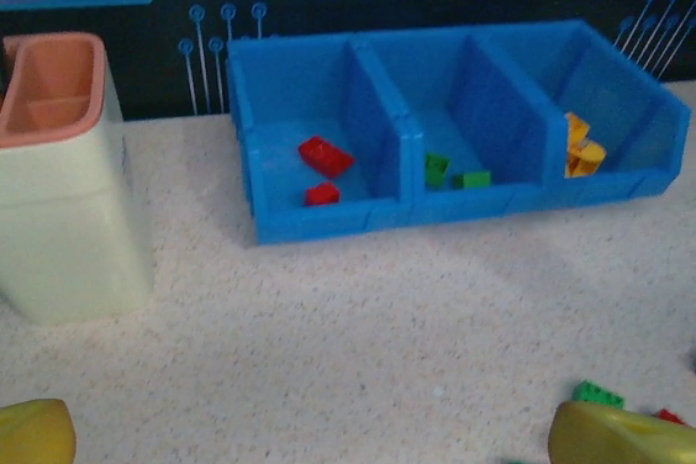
Q1. which way should the gripper go, right or left, to line up with the small red plastic brick seen at [325, 193]?
1. right
2. left
A1. 1

Q2. To get to the small red plastic brick seen at [325, 193], must the peach holder seen at [26, 172] move right or left in the picture?
1. right
2. left
A2. 1

Q3. If the peach holder seen at [26, 172] were pushed to the small red plastic brick seen at [325, 193], would it move closer to the viewer or farther from the viewer?
1. closer
2. farther
A3. 2

